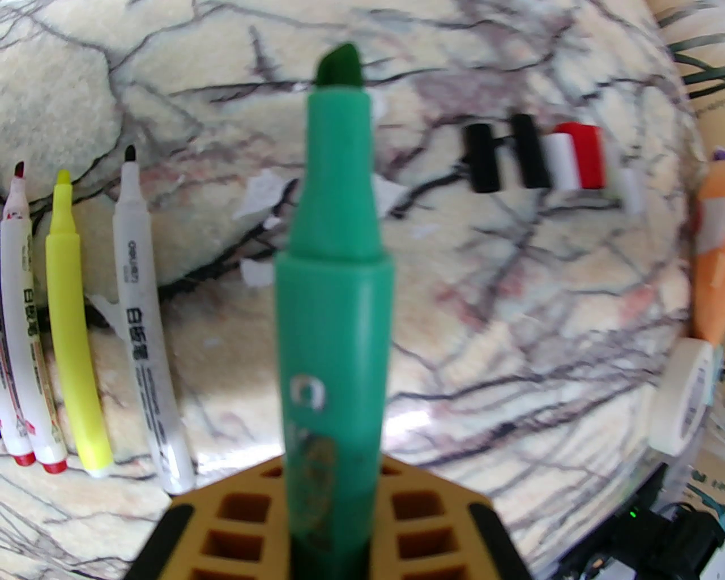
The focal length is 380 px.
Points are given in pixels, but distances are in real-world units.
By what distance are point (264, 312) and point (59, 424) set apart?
0.349 ft

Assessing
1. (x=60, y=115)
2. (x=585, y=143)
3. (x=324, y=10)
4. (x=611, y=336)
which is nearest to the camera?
(x=60, y=115)

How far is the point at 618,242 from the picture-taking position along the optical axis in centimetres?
19.2

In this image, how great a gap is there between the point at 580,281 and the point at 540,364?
5.5cm

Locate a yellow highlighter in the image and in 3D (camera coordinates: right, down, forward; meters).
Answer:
(71,322), at (-0.094, 0.016, 0.112)

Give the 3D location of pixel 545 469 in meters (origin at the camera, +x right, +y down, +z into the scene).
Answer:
(0.135, 0.120, 0.183)

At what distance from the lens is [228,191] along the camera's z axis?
136 mm

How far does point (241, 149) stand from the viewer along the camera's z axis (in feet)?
0.45

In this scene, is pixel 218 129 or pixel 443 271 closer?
pixel 218 129

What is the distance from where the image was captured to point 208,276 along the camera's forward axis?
13.5cm

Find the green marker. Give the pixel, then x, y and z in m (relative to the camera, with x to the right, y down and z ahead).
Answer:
(334,318), at (0.000, 0.004, 0.040)

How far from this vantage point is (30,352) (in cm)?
10.6

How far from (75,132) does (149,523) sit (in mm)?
176

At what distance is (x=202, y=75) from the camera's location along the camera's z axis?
131 millimetres

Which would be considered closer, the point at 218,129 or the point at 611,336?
the point at 218,129

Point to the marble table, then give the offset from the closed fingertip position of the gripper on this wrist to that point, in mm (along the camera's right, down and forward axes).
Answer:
(511,339), offset (94, -16, 77)

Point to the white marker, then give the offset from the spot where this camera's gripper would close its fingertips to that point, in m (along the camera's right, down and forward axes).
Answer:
[143,329], offset (-0.058, -0.028, 0.025)

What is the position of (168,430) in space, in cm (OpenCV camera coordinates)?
(-5.9, 5.5, 12.0)

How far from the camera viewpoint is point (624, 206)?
0.20 metres

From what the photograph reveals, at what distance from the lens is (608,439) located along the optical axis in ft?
0.66

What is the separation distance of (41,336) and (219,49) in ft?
0.46

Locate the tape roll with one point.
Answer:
[682, 397]
